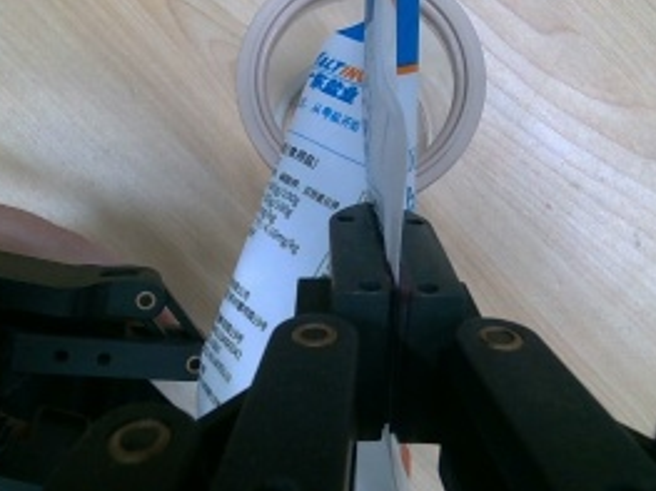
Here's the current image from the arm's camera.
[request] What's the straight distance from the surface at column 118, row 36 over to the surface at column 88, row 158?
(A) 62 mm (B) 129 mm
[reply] (A) 62 mm
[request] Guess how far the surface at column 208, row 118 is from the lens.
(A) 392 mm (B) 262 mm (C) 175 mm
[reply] (B) 262 mm
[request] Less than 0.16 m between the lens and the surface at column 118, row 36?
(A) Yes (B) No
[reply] (B) No
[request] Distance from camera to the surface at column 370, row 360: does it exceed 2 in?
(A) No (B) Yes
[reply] (B) Yes
